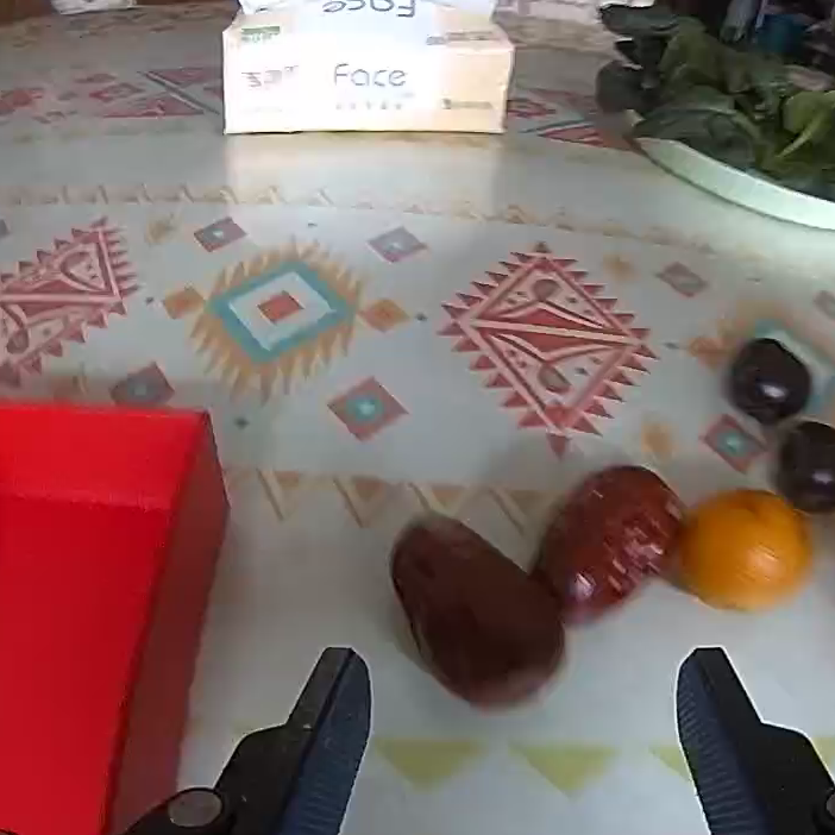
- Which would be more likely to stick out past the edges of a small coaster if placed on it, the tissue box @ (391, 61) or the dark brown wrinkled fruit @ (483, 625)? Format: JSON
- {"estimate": "the tissue box"}
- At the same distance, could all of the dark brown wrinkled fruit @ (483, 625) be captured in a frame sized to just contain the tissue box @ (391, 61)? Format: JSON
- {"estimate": "yes"}
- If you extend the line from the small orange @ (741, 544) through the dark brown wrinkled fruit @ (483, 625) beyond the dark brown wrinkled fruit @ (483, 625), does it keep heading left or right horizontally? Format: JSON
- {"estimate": "left"}
